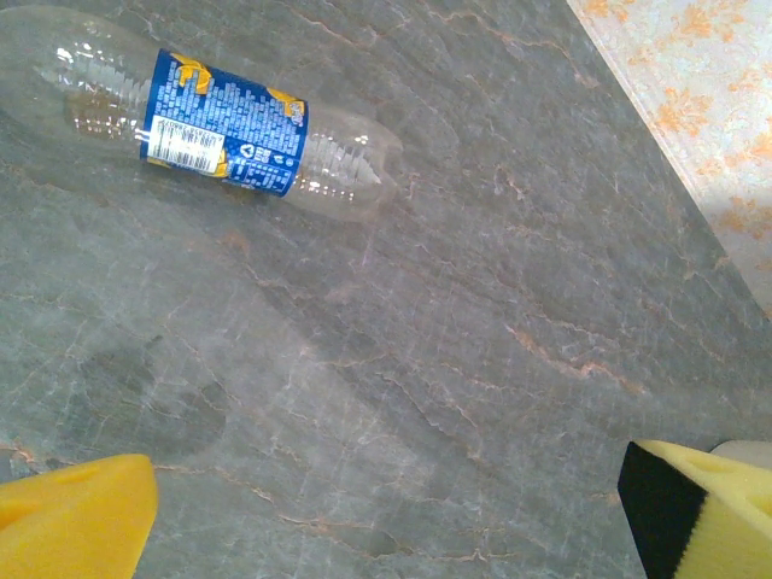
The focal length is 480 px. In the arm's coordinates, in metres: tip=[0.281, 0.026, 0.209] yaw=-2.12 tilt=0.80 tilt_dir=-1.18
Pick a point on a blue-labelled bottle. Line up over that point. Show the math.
Blue-labelled bottle: at (85, 81)
Spot straight below the gripper: (206, 406)
Error right in the image ≈ -0.069 m
Error up in the image ≈ 0.151 m
Image right, in the arm's axes = (cos(yaw), sin(yaw)) = (cos(-2.12), sin(-2.12)) = (-0.522, -0.853)
Image up, in the arm's axes = (-sin(yaw), cos(yaw)) = (0.853, -0.522)
Move = error right × image right + error up × image up = -0.069 × (-0.522, -0.853) + 0.151 × (0.853, -0.522) = (0.165, -0.020) m
New position = tip + move = (0.281, 0.026) + (0.165, -0.020) = (0.446, 0.006) m
Length of the move = √(0.165² + (-0.020)²) = 0.166 m
Already lined up (within 0.02 m)? 0.166 ≥ 0.02, so no
